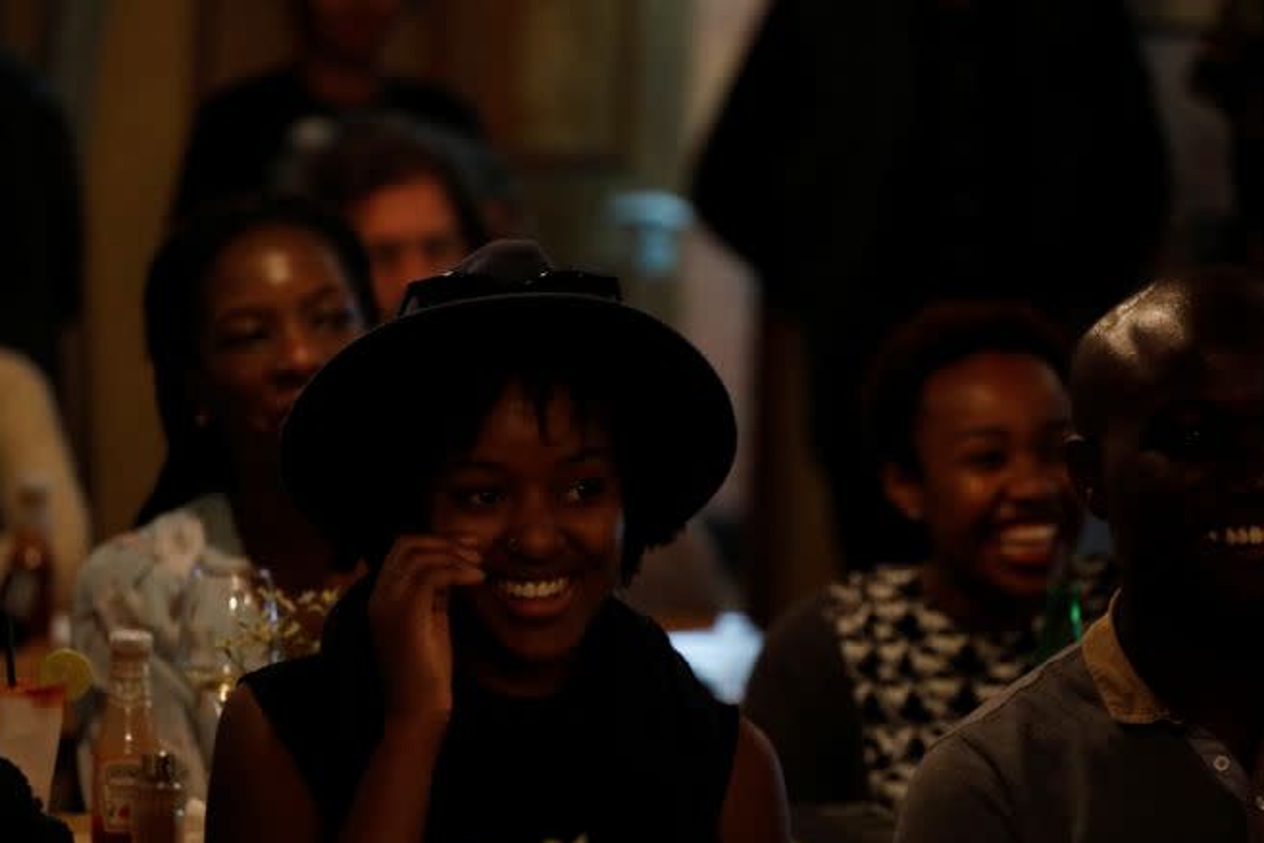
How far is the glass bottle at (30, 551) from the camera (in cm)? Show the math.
Edge pixels: (24, 479), (24, 642)
Physical size: about 30.0 cm
Size in the image = 642 - 479 = 163 px
Focal length: about 5680 px
Distance = focal length * physical size / size in the image = 5680 * 30.0 / 163 = 1045.4 cm
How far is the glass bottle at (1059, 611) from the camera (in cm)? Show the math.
Edge pixels: (1070, 560), (1057, 652)
Physical size: about 12.7 cm
Size in the image = sqrt((1070 - 1057)^2 + (652 - 560)^2) = 93 px
Distance = focal length * physical size / size in the image = 5680 * 12.7 / 93 = 775.7 cm
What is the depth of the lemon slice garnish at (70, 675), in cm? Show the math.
Edge pixels: (45, 655), (90, 690)
Physical size: about 7.0 cm
Size in the image = sqrt((90 - 45)^2 + (690 - 655)^2) = 57 px
Distance = focal length * physical size / size in the image = 5680 * 7.0 / 57 = 697.5 cm
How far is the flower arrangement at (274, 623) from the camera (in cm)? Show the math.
Edge pixels: (228, 599), (338, 599)
Physical size: about 13.9 cm
Size in the image = 338 - 228 = 110 px
Distance = focal length * physical size / size in the image = 5680 * 13.9 / 110 = 717.7 cm
